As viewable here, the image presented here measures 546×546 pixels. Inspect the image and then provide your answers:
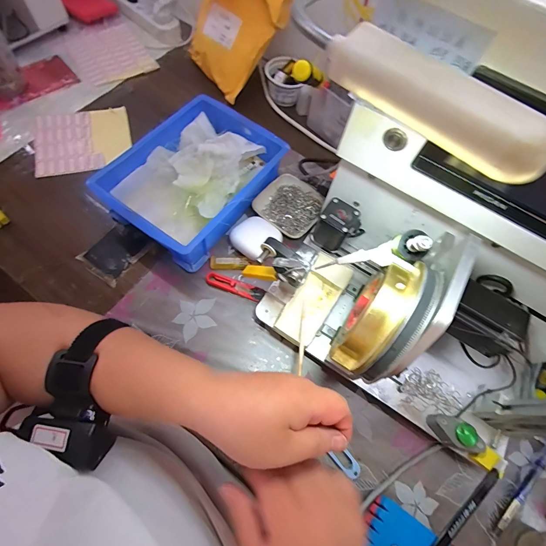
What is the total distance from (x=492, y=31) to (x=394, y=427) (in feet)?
1.318

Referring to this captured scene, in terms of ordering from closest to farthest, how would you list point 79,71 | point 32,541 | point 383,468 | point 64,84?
point 32,541, point 383,468, point 64,84, point 79,71

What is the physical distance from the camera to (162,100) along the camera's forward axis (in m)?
0.669

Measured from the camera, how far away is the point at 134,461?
27.3 cm

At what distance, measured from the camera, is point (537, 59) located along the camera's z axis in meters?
0.178

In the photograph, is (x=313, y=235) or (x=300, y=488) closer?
(x=300, y=488)

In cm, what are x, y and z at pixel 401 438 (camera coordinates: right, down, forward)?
(16.2, 20.9, 39.0)

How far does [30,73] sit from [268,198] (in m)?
0.556

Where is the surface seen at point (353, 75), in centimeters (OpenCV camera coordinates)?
(3.1, -7.6, 11.9)

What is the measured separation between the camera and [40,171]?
0.518 m

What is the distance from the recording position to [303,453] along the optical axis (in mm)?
232

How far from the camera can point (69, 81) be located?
2.004ft

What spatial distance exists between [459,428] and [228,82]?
673mm

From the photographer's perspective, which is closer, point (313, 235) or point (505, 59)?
point (505, 59)

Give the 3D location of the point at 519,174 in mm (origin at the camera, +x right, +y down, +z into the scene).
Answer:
(82, -33, 102)

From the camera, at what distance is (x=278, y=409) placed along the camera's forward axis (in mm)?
226

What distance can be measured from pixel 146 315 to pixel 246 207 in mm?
221

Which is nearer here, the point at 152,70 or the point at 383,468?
the point at 383,468

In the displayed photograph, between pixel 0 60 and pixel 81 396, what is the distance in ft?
2.388

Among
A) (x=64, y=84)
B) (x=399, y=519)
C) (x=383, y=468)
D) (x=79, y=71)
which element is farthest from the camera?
(x=79, y=71)

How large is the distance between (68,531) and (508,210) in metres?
0.396

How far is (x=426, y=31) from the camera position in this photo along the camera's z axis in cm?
19.8

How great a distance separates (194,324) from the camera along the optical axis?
1.411ft
